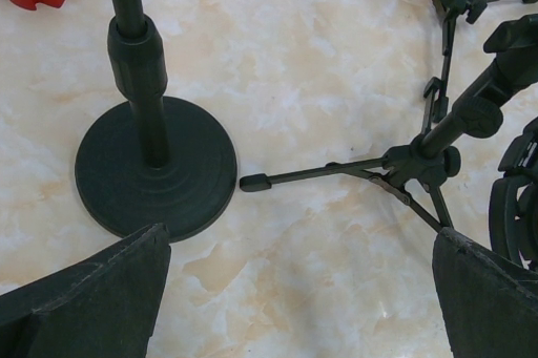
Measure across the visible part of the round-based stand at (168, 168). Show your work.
Real span ≈ 10.8 cm
Edges: (77, 159), (237, 175)
Apparent span = √((237 − 77)² + (175 − 159)²) = 161 px
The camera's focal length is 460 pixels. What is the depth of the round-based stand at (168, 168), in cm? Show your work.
Distance from the camera = focal length × real span / apparent span = 460 × 10.8 / 161 = 30.9 cm
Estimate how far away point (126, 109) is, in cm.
32.4
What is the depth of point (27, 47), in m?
0.344
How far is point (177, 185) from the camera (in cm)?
30.9
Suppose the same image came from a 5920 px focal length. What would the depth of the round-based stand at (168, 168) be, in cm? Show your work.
Distance from the camera = focal length × real span / apparent span = 5920 × 10.8 / 161 = 397.1 cm
